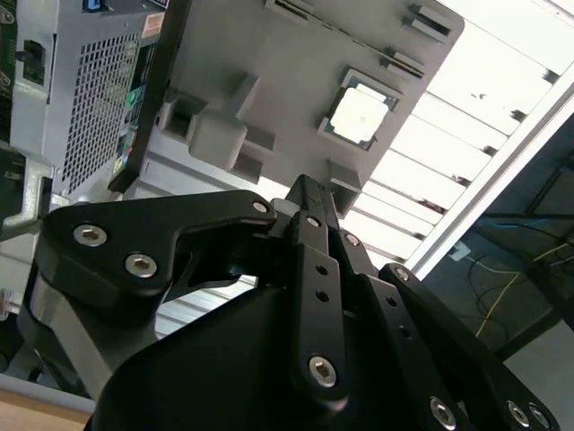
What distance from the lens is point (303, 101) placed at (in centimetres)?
33.3

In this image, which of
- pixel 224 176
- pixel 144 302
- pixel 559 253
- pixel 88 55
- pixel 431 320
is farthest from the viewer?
pixel 559 253

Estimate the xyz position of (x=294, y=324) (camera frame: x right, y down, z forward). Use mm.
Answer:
(2, 22, 70)

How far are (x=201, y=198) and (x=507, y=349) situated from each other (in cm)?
205.3

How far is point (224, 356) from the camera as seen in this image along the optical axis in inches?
2.57

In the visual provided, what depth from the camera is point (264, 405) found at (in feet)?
0.197

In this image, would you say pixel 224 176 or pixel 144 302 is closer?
pixel 144 302

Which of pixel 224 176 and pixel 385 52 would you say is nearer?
pixel 385 52

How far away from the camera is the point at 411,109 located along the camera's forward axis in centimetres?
33.3

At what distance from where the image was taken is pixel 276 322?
7.9 centimetres

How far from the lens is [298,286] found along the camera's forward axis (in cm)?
8.2

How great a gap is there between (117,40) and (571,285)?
6.074ft

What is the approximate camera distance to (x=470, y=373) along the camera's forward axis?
8.9cm

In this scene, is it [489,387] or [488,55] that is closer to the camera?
[489,387]

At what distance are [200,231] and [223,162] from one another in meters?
0.132

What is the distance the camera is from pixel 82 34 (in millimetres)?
183

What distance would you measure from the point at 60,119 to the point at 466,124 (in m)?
0.340

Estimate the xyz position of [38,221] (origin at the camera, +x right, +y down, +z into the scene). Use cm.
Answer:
(-16.7, 0.5, 23.7)

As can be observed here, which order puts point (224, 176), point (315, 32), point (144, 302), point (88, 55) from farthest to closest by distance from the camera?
1. point (224, 176)
2. point (315, 32)
3. point (88, 55)
4. point (144, 302)

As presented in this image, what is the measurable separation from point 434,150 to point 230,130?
23.8 centimetres

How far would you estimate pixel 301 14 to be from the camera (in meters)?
0.279

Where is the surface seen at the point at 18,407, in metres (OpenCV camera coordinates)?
(-0.557, 0.403, 0.733)
